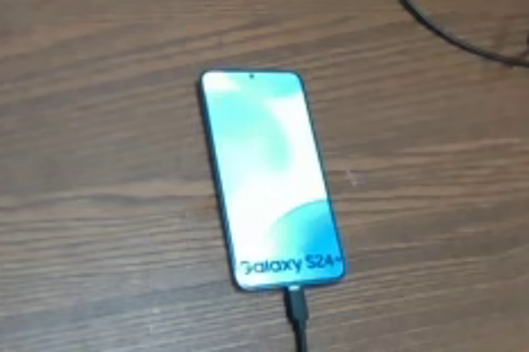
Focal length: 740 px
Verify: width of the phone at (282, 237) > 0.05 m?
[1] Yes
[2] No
1
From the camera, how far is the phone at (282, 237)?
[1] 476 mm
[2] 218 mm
1
